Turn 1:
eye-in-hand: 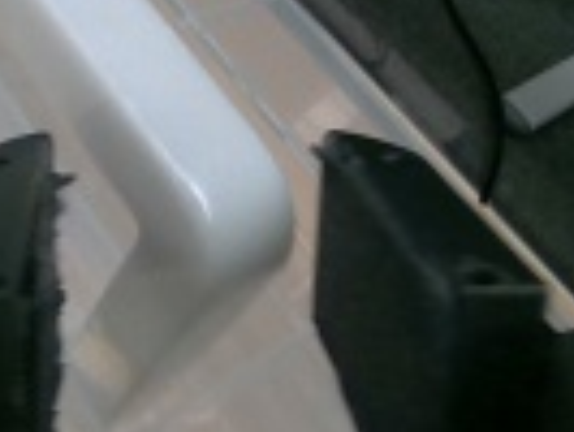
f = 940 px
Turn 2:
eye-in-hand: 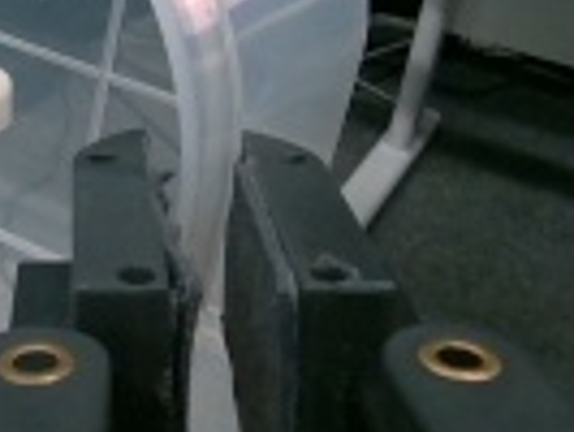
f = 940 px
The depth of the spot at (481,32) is 1.55 m.
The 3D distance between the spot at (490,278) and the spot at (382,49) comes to 0.62 m.
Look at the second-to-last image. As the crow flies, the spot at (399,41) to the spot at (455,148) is 0.20 m.
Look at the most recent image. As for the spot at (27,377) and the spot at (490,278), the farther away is the spot at (490,278).
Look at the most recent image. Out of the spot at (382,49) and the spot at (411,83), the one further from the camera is the spot at (382,49).
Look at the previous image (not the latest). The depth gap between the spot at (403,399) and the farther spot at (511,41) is 1.49 m.
